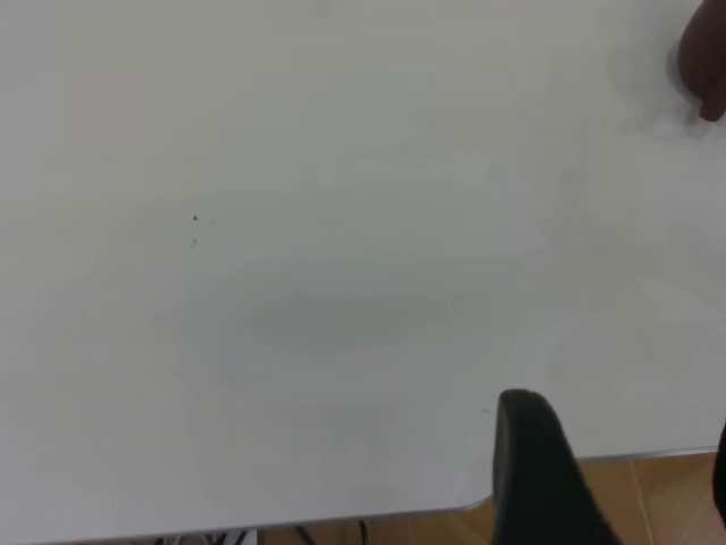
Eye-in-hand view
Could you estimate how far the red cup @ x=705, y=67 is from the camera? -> 0.554 m from the camera.
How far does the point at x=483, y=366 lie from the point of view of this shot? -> Estimated at 0.484 m.
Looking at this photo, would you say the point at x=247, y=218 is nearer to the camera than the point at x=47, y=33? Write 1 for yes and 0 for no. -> 1
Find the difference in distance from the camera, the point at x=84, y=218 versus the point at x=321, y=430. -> It's 0.072 m deeper.
